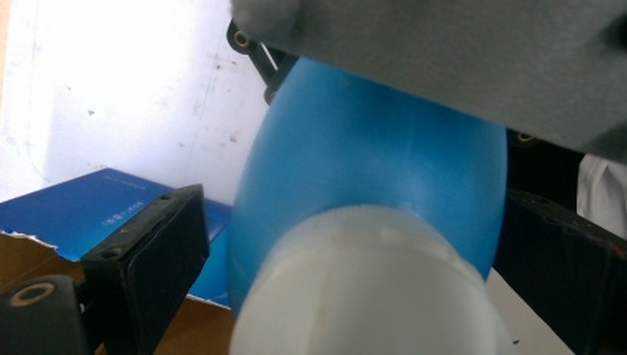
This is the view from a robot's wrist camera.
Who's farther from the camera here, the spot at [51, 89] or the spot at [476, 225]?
the spot at [51, 89]

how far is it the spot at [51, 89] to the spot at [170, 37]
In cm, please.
14.5 centimetres

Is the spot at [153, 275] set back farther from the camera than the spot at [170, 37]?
no

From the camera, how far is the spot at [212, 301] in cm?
21.8 centimetres

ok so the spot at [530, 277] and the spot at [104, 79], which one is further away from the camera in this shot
the spot at [104, 79]

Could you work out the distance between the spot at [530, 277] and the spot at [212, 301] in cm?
19.4 centimetres

